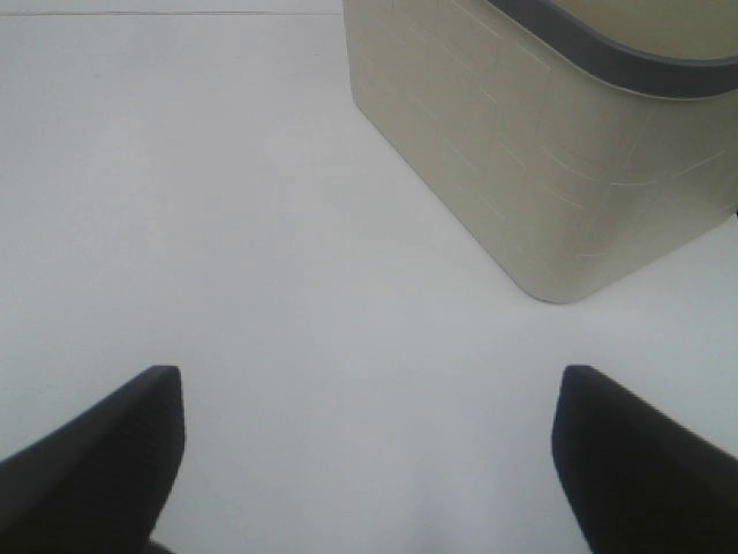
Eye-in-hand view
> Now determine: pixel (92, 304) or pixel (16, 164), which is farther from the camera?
pixel (16, 164)
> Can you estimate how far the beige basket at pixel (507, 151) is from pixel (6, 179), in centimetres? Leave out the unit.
42.0
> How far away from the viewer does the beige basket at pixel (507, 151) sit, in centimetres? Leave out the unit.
36.2
